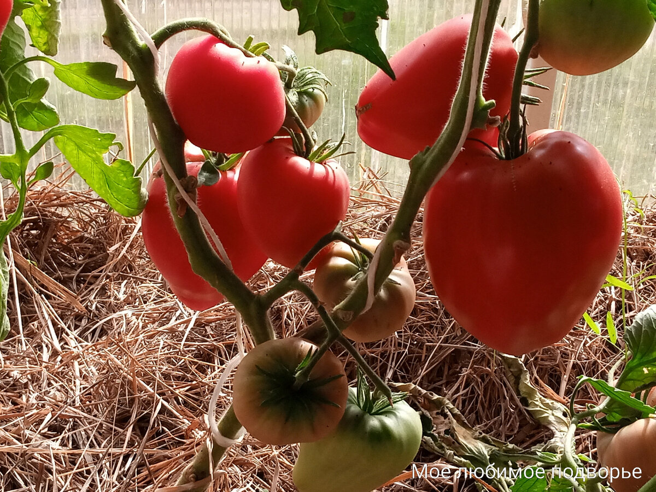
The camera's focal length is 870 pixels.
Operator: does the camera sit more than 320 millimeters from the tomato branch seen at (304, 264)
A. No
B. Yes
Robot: B
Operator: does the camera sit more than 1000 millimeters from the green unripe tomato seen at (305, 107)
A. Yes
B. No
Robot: B
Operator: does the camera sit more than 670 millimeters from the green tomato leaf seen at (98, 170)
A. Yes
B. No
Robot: B
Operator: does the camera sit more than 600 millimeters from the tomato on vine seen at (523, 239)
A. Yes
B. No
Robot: B
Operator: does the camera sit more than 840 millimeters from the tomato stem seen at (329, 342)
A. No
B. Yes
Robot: A
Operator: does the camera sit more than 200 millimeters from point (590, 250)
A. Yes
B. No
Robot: A
